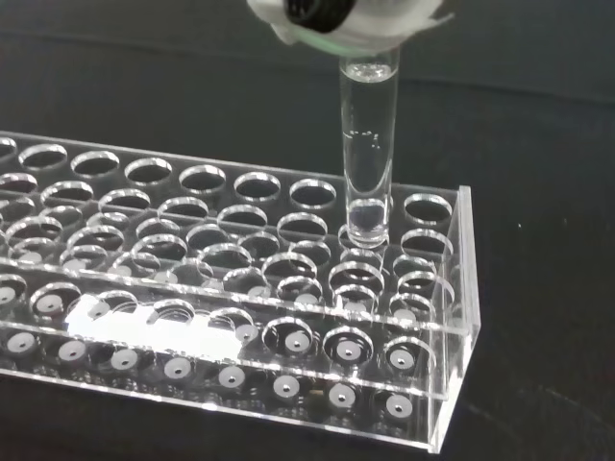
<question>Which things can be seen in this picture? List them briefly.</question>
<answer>Clear rack, test tube with clear liquid, part of a gripper, dark surface</answer>
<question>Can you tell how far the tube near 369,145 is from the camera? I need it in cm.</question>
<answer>20.8 centimetres</answer>
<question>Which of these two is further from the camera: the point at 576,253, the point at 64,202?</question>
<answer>the point at 576,253</answer>
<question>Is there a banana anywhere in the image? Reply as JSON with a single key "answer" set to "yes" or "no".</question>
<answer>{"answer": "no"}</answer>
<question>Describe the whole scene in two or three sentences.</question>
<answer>A clear plastic rack with rows of round holes stands on a dark surface. A single transparent tube holding clear liquid is upright at the rack, near its right end. Part of a white and black gripper is visible at the top, over the tube's upper end.</answer>
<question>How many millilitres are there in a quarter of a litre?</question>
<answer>250 millilitres</answer>
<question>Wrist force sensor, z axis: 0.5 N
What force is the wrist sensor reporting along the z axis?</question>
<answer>The wrist sensor is reporting 0.5 N along the z axis.</answer>
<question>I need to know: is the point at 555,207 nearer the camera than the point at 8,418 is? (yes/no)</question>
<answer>no</answer>
